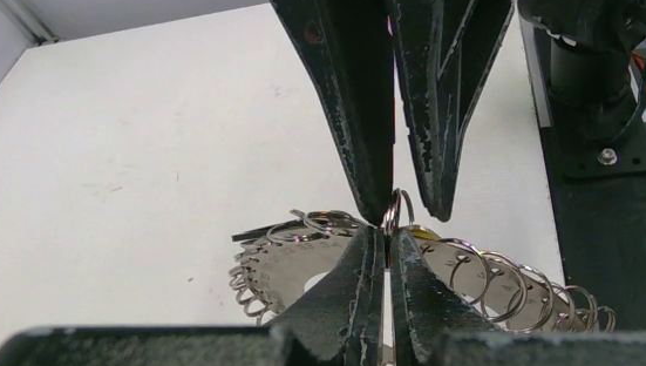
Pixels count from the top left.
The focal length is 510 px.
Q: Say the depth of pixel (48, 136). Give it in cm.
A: Maybe 64 cm.
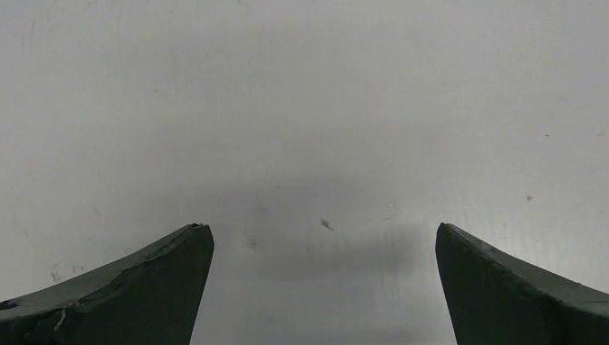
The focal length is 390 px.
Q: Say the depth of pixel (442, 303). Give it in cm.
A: Maybe 17 cm.
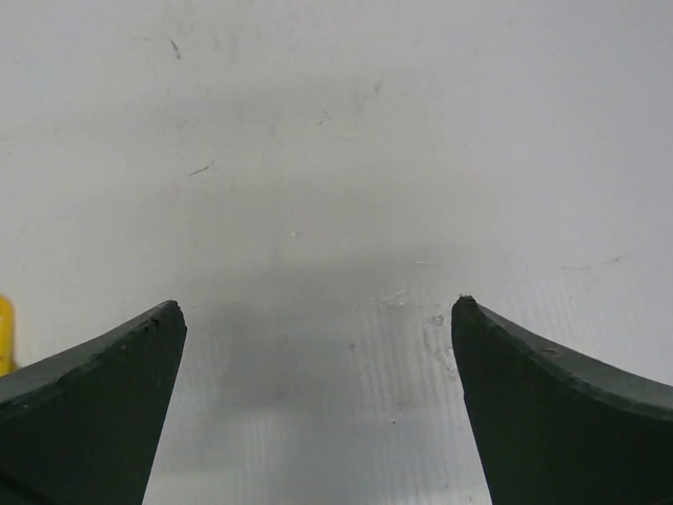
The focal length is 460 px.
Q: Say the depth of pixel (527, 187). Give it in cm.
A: Maybe 21 cm.
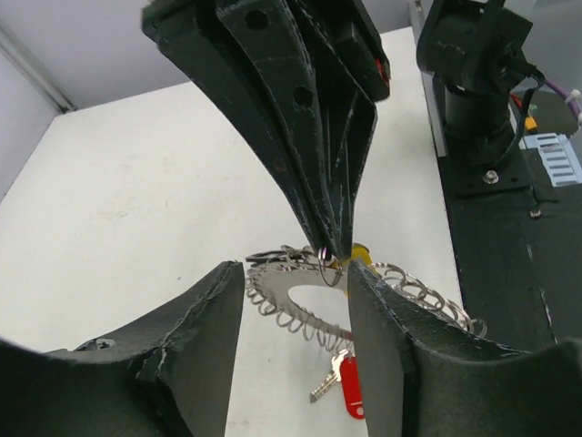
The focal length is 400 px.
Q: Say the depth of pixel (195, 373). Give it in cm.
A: Maybe 9 cm.
